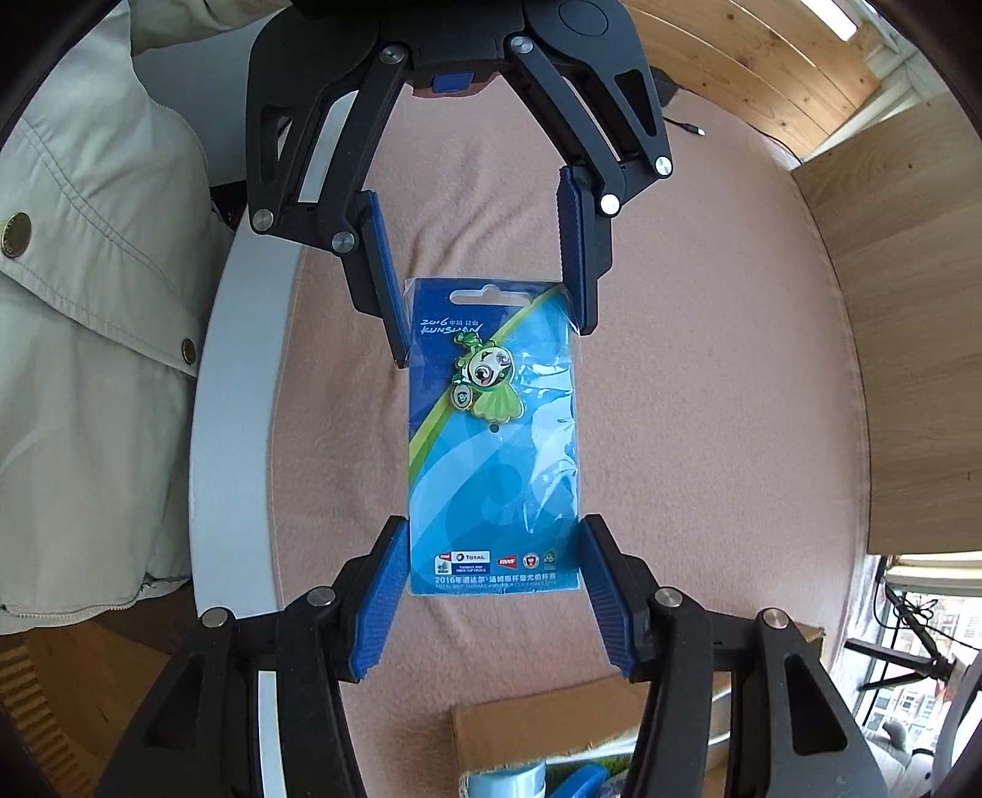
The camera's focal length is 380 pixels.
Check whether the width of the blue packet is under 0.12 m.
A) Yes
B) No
A
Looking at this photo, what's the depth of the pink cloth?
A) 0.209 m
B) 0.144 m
A
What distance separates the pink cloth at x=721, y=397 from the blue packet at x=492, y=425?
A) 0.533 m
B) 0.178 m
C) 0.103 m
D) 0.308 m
B
